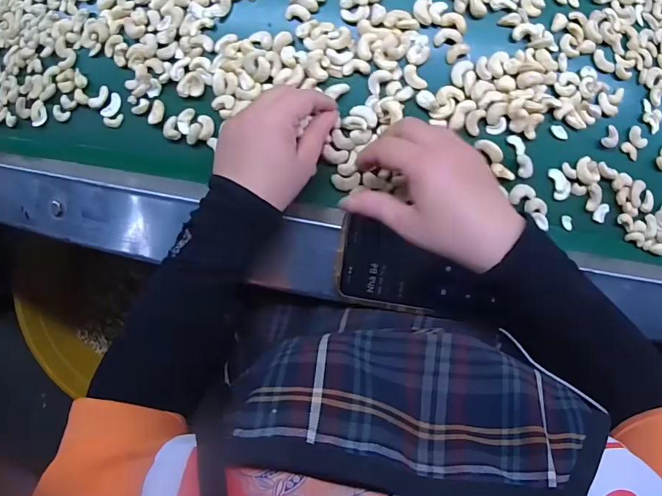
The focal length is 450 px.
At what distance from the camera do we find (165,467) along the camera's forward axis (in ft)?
0.574

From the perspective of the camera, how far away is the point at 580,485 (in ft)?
0.553

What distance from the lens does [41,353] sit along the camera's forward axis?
0.807 m

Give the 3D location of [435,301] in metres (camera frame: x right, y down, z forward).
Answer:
(0.083, 0.043, 0.351)

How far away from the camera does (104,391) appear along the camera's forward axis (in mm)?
303

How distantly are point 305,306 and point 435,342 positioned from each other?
16.9 cm

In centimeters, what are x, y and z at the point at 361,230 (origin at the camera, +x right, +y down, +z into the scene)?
(2.3, -1.3, 34.5)

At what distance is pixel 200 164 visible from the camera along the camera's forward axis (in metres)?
0.378

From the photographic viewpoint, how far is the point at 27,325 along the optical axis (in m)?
0.797

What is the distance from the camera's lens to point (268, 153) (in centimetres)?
30.5

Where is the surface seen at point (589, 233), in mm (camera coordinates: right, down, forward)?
(239, -11, 370)

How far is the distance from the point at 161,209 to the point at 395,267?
204 mm

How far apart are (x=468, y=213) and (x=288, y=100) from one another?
0.486 ft

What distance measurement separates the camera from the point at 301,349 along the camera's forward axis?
23.0 cm

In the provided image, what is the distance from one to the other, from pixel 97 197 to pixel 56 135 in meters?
0.098

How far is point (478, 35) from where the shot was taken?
0.350 m
